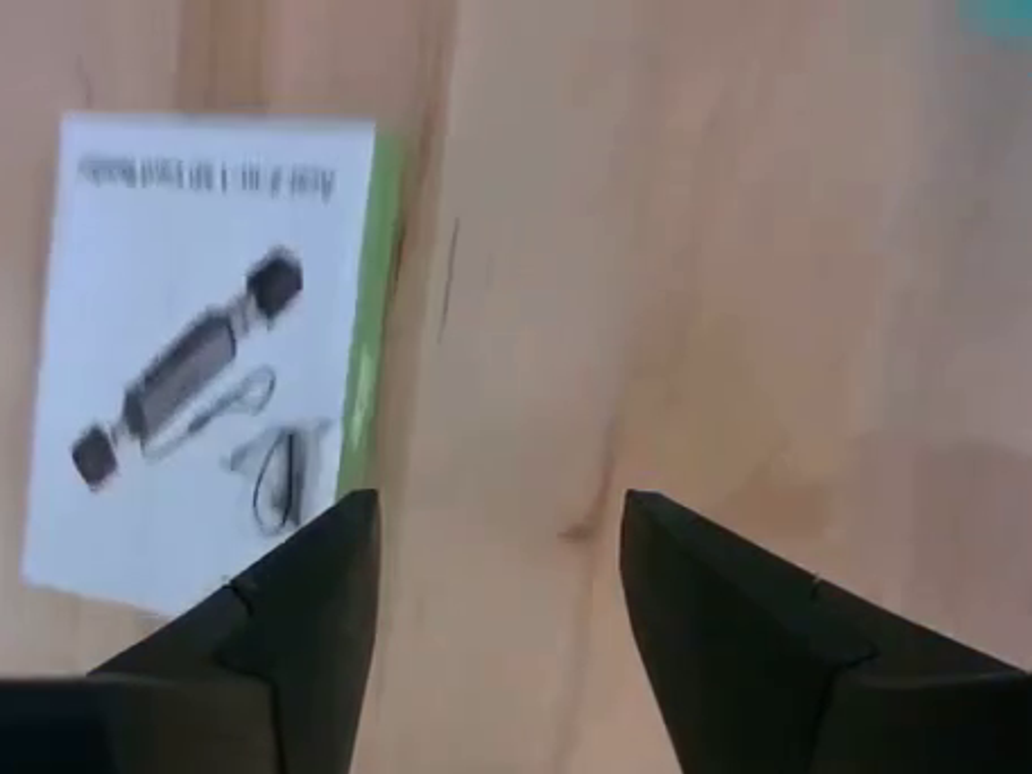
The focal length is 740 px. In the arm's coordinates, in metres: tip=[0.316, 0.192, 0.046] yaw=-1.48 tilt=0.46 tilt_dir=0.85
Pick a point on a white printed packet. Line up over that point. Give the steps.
White printed packet: pixel (207, 360)
Going straight down, the gripper lands at: (575, 477)
Gap right in the image ≈ -0.083 m
Gap up in the image ≈ 0.026 m
Image right, in the arm's axes = (cos(yaw), sin(yaw)) = (cos(-1.48), sin(-1.48)) = (0.091, -0.996)
Image up, in the arm's axes = (-sin(yaw), cos(yaw)) = (0.996, 0.091)
Move = gap right × image right + gap up × image up = -0.083 × (0.091, -0.996) + 0.026 × (0.996, 0.091) = (0.018, 0.085) m
New position = tip + move = (0.316, 0.192) + (0.018, 0.085) = (0.334, 0.277) m
Length of the move = √(0.018² + 0.085²) = 0.087 m
Lined up before the move (within 0.02 m)? 0.087 ≥ 0.02, so no
